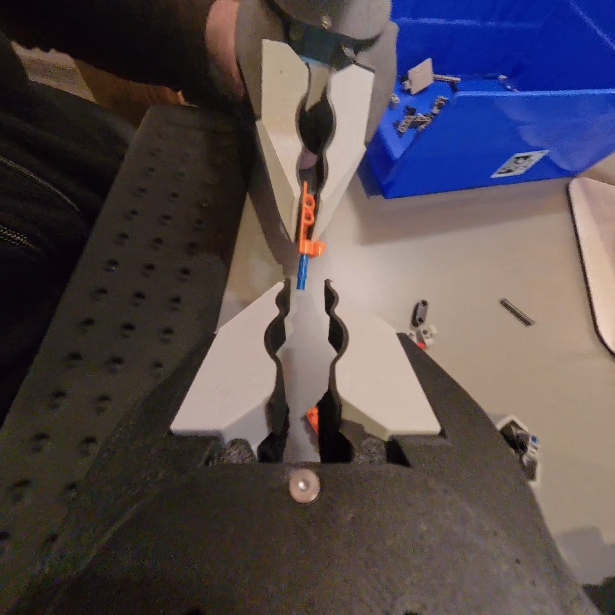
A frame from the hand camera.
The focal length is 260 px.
> Tell which is farther away: the blue pin located at (302, 273) or the blue bin located at (499, 133).
A: the blue bin
B: the blue pin
A: the blue bin
> Tell which is farther away: the point at (329, 155) or the point at (534, 108).
A: the point at (329, 155)
B: the point at (534, 108)
B: the point at (534, 108)
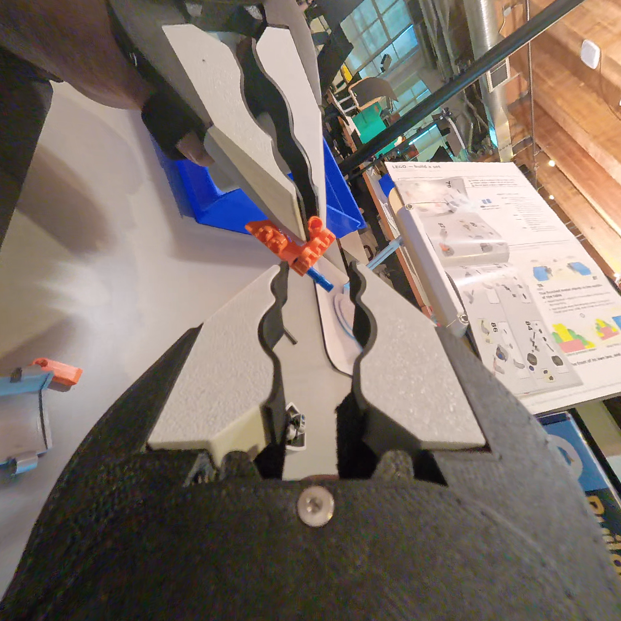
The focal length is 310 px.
> Tell which is farther away: the blue bin located at (230, 203) or the blue pin located at (320, 278).
A: the blue bin
B: the blue pin
A: the blue bin
> Tell which is farther away: the orange assembly located at (296, 249) or the point at (37, 156).
A: the orange assembly located at (296, 249)
B: the point at (37, 156)
B: the point at (37, 156)
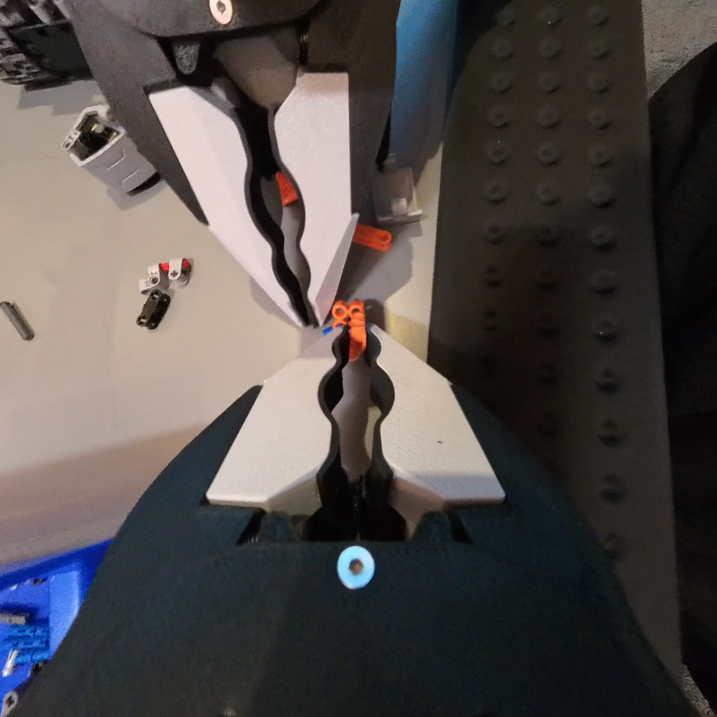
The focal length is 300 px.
> Tell which is farther away: the dark axle located at (17, 320) or the point at (287, 171).
A: the point at (287, 171)
B: the dark axle located at (17, 320)
B: the dark axle located at (17, 320)
> Tell which is farther away: the grey motor block located at (105, 151) or the point at (703, 89).
A: the grey motor block located at (105, 151)
B: the point at (703, 89)
A: the grey motor block located at (105, 151)
